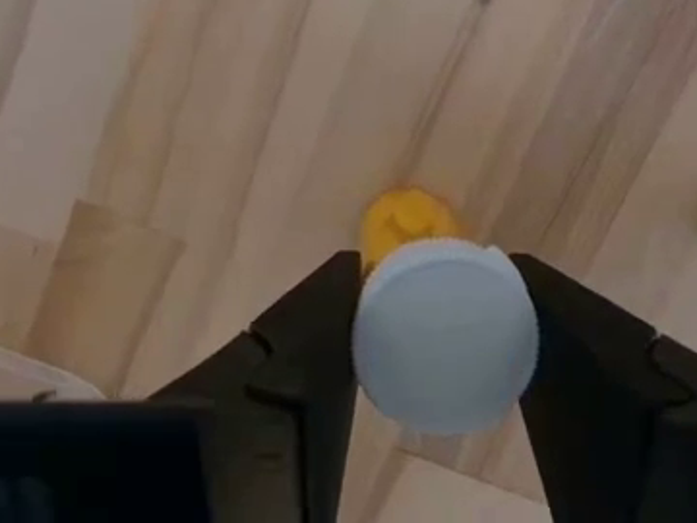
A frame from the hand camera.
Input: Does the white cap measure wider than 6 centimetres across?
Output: No
